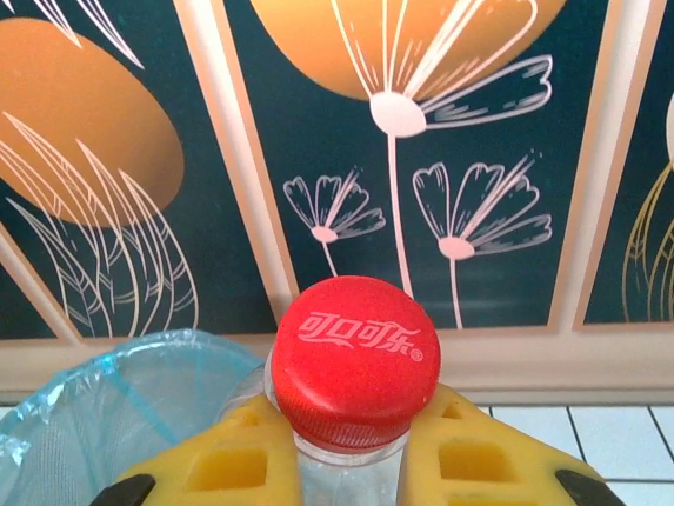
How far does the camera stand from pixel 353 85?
42.0cm

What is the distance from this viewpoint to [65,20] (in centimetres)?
40.8

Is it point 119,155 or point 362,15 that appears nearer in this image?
point 362,15

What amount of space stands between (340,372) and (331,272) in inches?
19.30

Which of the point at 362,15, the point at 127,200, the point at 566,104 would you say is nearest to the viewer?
the point at 362,15

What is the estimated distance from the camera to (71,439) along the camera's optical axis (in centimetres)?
41.0

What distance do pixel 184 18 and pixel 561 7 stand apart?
0.312 meters

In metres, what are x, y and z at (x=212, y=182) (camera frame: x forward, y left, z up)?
(0.501, 0.134, 0.075)

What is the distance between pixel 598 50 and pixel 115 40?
418 mm

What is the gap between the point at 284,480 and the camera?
6.2 centimetres

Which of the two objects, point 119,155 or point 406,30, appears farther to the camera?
point 119,155

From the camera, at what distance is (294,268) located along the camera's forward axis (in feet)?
1.859

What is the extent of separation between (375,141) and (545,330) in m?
0.338

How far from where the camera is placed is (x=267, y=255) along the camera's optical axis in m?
0.557

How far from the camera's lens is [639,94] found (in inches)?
15.76

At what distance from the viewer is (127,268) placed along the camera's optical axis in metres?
0.594

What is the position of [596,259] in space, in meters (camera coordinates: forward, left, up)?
(0.514, -0.290, -0.007)

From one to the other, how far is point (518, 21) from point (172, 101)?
31.7 cm

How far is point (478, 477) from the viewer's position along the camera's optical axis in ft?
0.233

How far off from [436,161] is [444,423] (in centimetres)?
40.9

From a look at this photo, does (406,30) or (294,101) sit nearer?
(406,30)

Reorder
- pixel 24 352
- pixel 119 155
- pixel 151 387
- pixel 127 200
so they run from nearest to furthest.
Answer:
pixel 151 387, pixel 119 155, pixel 127 200, pixel 24 352

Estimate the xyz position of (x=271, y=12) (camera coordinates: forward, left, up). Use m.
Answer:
(0.388, 0.055, 0.202)
